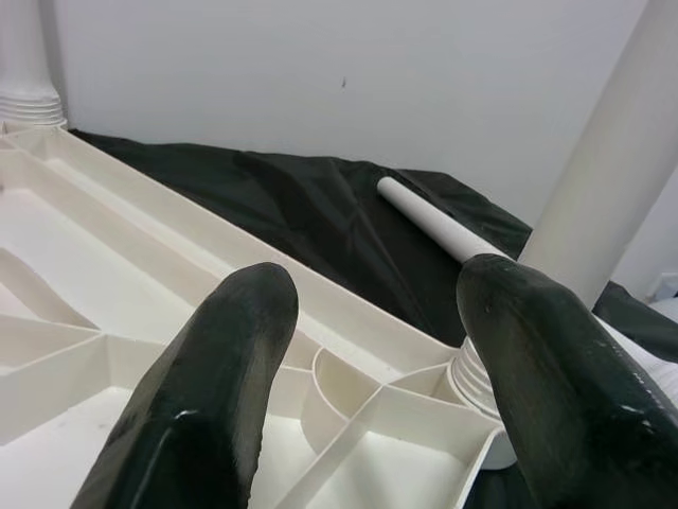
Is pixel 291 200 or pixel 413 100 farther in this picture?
pixel 413 100

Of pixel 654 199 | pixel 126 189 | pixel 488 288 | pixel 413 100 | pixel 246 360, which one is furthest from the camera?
pixel 413 100

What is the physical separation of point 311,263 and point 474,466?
0.633 feet

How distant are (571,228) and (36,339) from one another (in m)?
0.237

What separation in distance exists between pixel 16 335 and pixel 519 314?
0.215 metres

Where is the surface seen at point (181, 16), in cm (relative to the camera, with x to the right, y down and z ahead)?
(-15.5, -22.3, 40.4)

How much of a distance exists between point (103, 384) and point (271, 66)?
0.371m

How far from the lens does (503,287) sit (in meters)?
0.083

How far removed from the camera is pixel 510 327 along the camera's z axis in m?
0.077

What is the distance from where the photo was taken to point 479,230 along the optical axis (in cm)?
48.9

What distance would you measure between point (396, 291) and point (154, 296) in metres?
0.170

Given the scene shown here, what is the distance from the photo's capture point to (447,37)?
0.508 meters

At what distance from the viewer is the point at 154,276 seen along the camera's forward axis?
0.858 feet

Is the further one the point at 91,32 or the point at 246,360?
the point at 91,32

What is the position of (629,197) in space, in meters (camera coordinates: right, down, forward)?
(0.106, -0.020, 0.160)

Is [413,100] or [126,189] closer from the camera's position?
[126,189]

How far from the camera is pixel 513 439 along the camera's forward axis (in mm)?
76

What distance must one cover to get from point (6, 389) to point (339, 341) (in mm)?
150

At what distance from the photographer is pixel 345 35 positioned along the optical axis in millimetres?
468

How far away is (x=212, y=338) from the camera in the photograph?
0.218 ft

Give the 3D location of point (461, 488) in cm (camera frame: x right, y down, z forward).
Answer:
(4.7, 9.5, 17.3)

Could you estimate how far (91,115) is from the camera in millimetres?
414

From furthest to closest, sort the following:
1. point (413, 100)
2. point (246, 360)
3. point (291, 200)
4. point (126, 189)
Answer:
point (413, 100), point (291, 200), point (126, 189), point (246, 360)
